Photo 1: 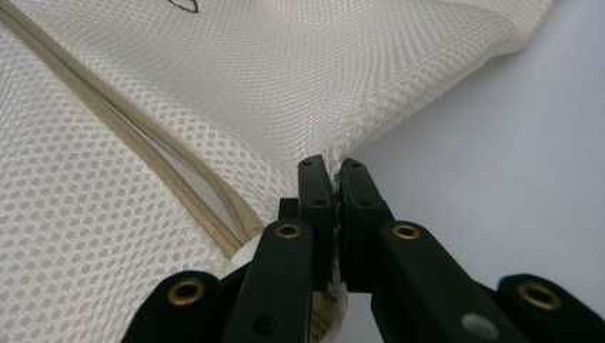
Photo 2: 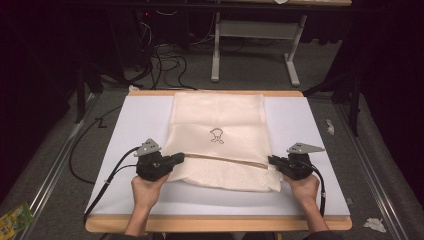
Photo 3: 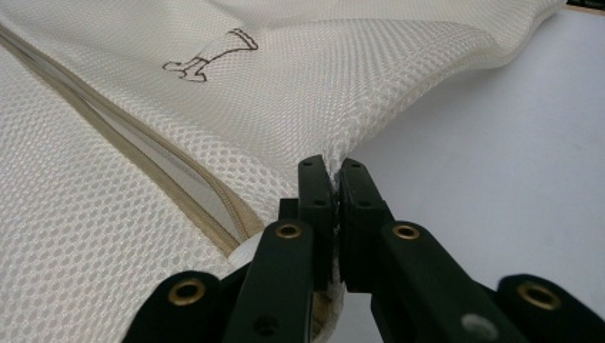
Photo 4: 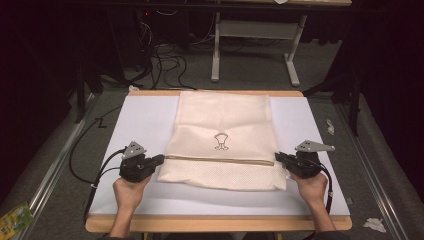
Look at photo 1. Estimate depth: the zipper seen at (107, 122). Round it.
around 15 cm
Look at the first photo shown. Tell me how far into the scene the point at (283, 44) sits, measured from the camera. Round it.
around 22 cm
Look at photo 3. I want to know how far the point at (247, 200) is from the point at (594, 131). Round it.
around 24 cm
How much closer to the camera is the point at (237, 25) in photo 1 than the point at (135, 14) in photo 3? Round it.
6 cm
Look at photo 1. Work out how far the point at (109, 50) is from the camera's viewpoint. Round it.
around 19 cm
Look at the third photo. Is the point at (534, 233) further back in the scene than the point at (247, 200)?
yes
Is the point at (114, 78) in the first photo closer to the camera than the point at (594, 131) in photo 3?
yes
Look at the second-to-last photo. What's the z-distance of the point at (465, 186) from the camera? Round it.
around 19 cm
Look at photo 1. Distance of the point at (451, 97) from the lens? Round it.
around 20 cm
